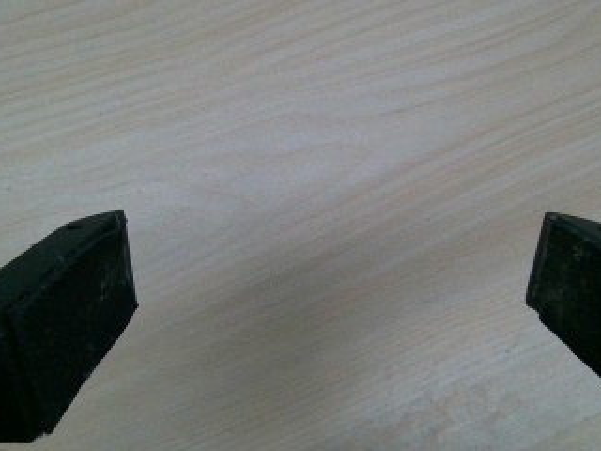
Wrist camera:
Prompt: Which has more distance from the camera: the point at (526, 352) or the point at (577, 74)?
Response: The point at (577, 74)

Prompt: How far off is the point at (355, 399) from whoever took this picture? I need it in cm.
Response: 15.5 centimeters

Prompt: Compute the norm of the vector from the point at (355, 399) to the point at (526, 352). I need it in cm.
Response: 7.2 centimeters

Prompt: Depth estimate for the point at (357, 414), please. I need it in cm.
Response: 15.4 centimeters

Prompt: depth of the point at (181, 51)
I need it in cm.
Response: 18.7 centimeters

